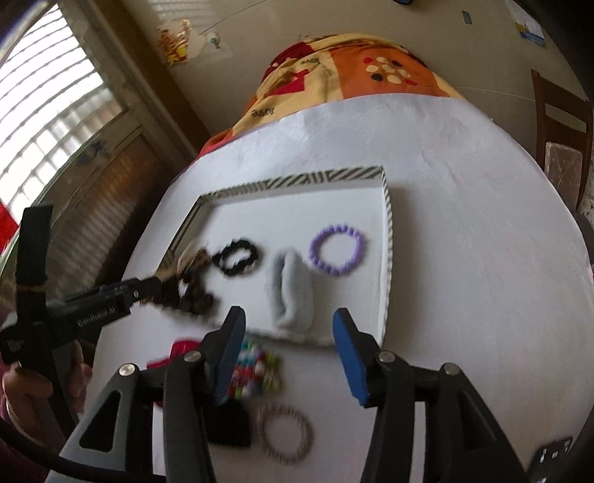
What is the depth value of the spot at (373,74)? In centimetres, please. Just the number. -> 35.2
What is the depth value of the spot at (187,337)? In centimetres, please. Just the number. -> 26.6
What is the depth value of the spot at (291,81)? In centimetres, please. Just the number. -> 46.6
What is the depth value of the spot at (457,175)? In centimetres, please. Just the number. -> 24.9
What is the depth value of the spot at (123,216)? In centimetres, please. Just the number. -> 53.0
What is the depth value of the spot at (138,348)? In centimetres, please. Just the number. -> 28.9
